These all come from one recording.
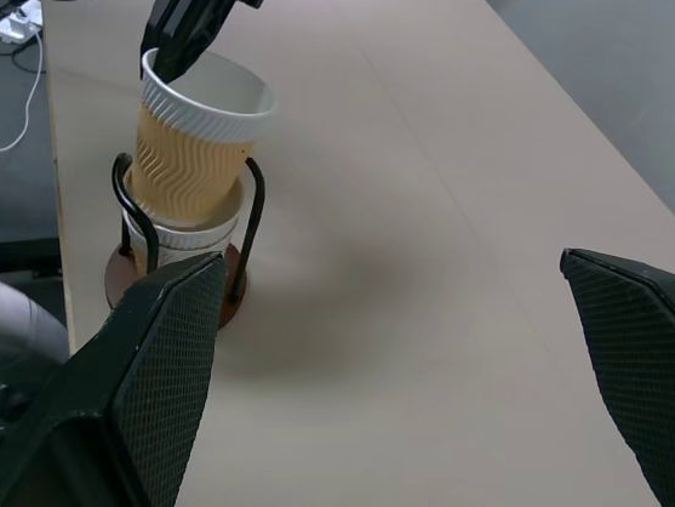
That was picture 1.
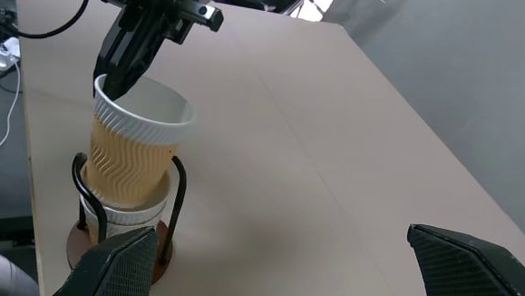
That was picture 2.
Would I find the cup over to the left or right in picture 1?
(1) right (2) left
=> (2) left
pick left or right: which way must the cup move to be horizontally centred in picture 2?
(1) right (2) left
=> (1) right
